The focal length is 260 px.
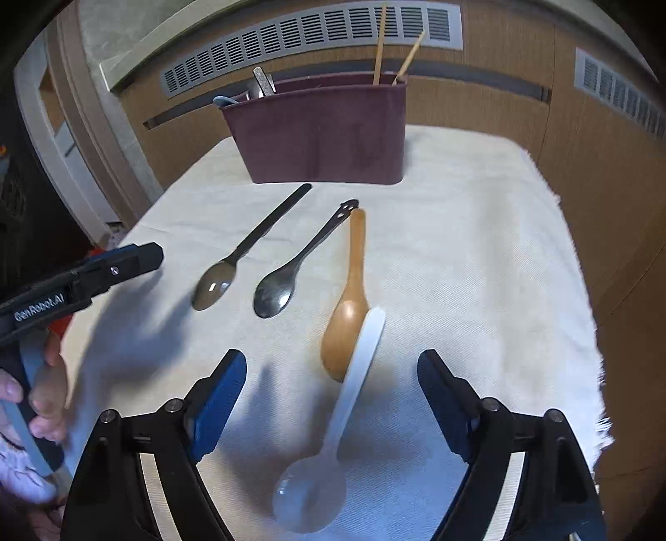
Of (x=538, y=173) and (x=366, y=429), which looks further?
(x=538, y=173)

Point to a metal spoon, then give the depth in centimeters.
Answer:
[295,265], 18.7 centimeters

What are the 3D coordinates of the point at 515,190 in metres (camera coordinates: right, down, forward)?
(0.189, -0.094, 0.201)

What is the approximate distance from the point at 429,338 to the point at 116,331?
0.868ft

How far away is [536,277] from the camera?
14.2 cm

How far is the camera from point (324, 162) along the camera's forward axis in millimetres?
235

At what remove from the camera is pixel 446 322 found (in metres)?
0.14

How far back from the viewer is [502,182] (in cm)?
21.4

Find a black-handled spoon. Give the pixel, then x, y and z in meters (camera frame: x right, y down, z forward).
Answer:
(256, 234), at (-0.067, -0.042, 0.217)

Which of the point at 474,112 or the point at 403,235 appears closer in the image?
the point at 403,235

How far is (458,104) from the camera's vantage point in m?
0.28

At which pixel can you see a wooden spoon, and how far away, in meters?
(349, 299), 0.158 meters

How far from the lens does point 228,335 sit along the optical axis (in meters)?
0.16

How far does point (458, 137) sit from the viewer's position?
11.60 inches

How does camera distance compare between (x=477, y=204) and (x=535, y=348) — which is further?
(x=477, y=204)

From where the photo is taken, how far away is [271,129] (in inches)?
8.38

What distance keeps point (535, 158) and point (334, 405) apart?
46.5 centimetres

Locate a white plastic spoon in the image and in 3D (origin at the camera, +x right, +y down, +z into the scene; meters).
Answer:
(338,424), at (0.003, 0.073, 0.118)

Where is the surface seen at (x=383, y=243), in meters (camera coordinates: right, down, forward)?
(0.040, -0.029, 0.190)

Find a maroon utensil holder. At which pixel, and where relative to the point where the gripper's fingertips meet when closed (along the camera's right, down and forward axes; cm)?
(321,132), offset (-1.1, -17.3, 7.8)

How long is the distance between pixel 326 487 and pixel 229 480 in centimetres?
5.5

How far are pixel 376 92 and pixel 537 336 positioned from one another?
211mm
